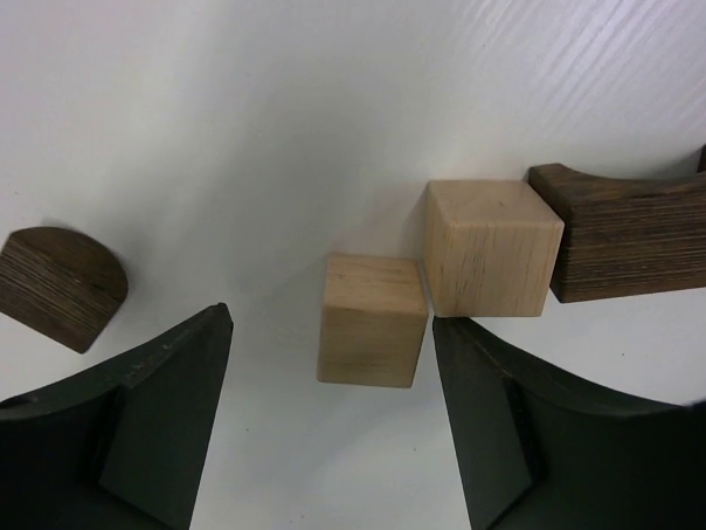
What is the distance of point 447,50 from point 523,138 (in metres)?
0.033

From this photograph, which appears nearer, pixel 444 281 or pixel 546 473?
pixel 546 473

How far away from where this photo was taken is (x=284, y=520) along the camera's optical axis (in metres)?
0.224

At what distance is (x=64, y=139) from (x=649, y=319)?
7.81 inches

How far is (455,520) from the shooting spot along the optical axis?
0.735 feet

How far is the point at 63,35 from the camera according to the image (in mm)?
115

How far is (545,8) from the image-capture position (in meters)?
0.113

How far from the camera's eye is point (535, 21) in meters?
0.114

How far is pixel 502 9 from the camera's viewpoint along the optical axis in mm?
113

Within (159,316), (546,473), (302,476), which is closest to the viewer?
(546,473)

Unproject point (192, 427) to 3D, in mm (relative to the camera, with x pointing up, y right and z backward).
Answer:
(-42, -41, -117)

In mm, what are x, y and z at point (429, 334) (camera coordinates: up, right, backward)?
(-25, 27, -163)

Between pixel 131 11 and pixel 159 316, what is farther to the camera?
pixel 159 316

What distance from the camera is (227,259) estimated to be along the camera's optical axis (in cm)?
14.9

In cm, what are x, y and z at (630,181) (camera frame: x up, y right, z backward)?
(2.1, 7.0, -11.5)

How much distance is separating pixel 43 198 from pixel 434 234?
0.388 feet

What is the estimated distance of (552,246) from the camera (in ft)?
0.368

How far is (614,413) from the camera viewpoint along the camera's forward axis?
5.7 centimetres

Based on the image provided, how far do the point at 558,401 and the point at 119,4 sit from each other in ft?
0.429

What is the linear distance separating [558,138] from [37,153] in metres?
0.150

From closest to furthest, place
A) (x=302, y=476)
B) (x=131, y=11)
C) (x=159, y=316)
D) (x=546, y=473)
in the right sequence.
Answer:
(x=546, y=473) → (x=131, y=11) → (x=159, y=316) → (x=302, y=476)

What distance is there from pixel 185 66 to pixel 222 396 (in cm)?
12.1
